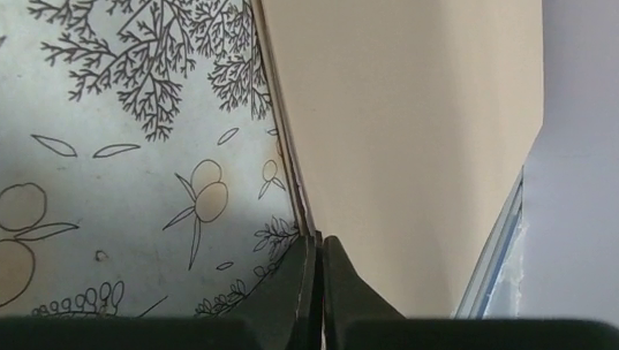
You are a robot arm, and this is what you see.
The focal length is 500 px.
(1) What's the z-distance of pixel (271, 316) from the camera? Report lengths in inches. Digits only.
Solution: 3.3
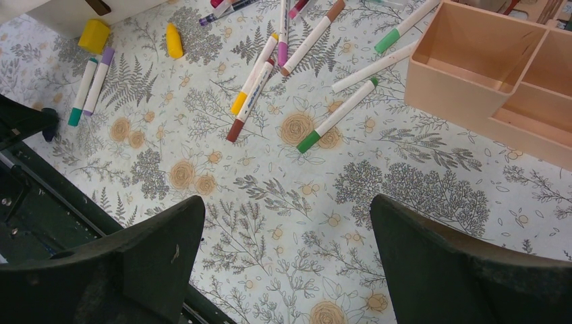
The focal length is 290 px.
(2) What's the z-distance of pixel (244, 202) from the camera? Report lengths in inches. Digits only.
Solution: 14.4
